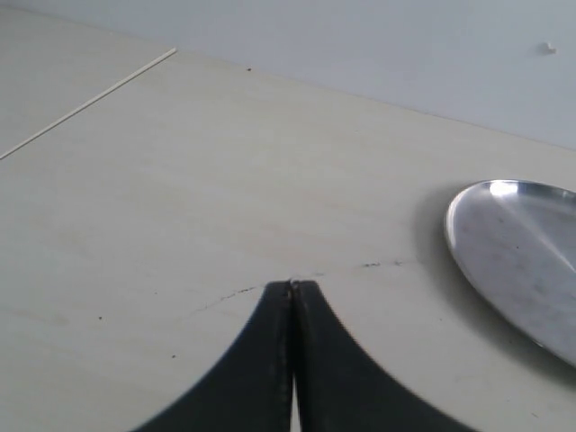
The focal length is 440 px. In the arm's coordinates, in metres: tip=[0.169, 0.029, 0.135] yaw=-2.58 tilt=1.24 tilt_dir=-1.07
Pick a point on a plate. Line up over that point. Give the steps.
Plate: at (522, 261)
Spot straight below the gripper: below the image
Offset right in the image ≈ 0.251 m
Offset up in the image ≈ 0.206 m
Image right, in the arm's axes = (cos(yaw), sin(yaw)) = (cos(-2.58), sin(-2.58)) = (-0.846, -0.533)
Image up, in the arm's axes = (-sin(yaw), cos(yaw)) = (0.533, -0.846)
Move = offset right * image right + offset up * image up = 0.251 * (-0.846, -0.533) + 0.206 * (0.533, -0.846) = (-0.103, -0.308) m
Goal = tip + move = (0.169, 0.029) + (-0.103, -0.308) = (0.066, -0.279) m
Distance to move = sqrt((-0.103)^2 + (-0.308)^2) = 0.325 m
Lined up already (within 0.02 m)? 0.325 >= 0.02, so no
